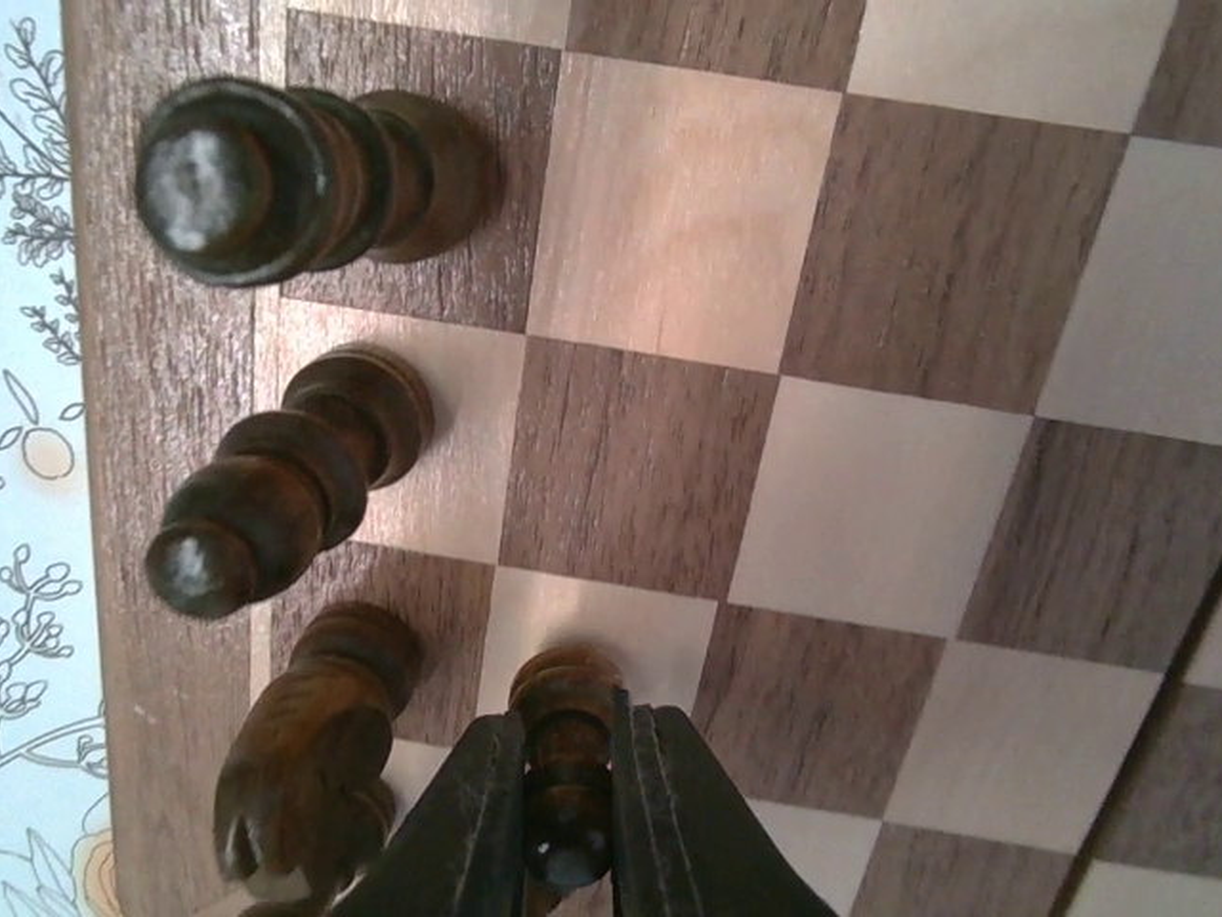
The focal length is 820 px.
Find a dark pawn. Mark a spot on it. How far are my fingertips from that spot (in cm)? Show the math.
Where the fingertips would meet: pixel (581, 757), depth: about 9.5 cm
Dark pawn: pixel (266, 507), depth: about 6.7 cm
Forward = object depth - fingertip depth = 6.7 - 9.5 = -2.8 cm
Right of the fingertips: about -2.6 cm
Down from the fingertips: about -3.1 cm
Total distance = sqrt(forward^2 + right^2 + down^2) = sqrt((-2.8)^2 + (-2.6)^2 + (-3.1)^2) = 4.9 cm
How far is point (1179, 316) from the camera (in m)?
0.090
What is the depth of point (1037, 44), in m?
0.082
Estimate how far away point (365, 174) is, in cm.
6.0
